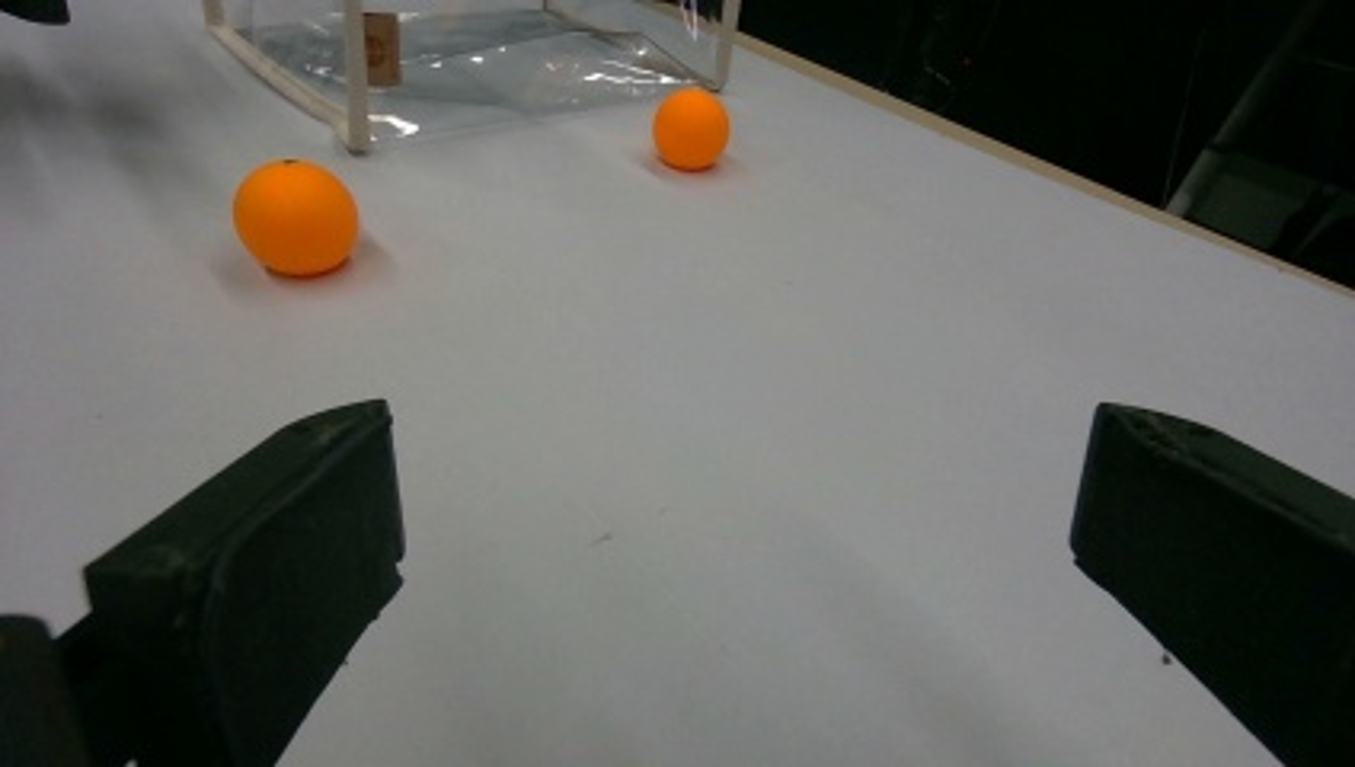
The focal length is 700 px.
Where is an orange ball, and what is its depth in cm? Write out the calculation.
Location: (295, 199)
Opposite edges: (295, 161), (295, 276)
Size in the image = 276 - 161 = 115 px
Real size ≈ 3.9 cm
Depth = focal length * real size / size in the image = 700 * 3.9 / 115 = 23.7 cm
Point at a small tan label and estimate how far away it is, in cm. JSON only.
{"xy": [388, 65], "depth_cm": 32.0}
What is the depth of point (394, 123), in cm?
36.3
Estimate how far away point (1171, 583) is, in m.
0.075
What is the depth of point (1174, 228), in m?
0.404
